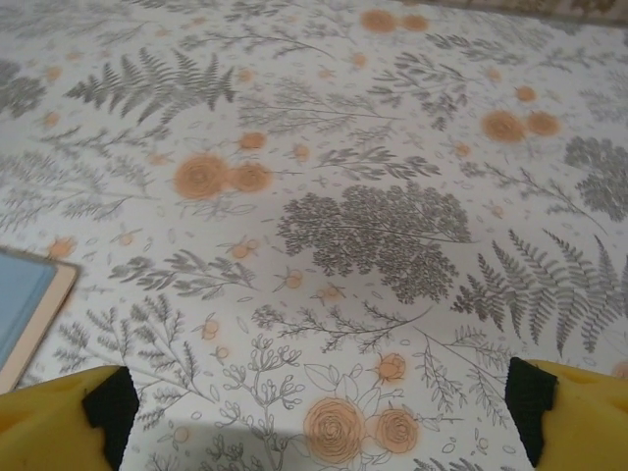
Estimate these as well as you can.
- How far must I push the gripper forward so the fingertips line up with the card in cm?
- 16.1 cm
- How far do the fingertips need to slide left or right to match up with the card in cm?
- 19.9 cm left
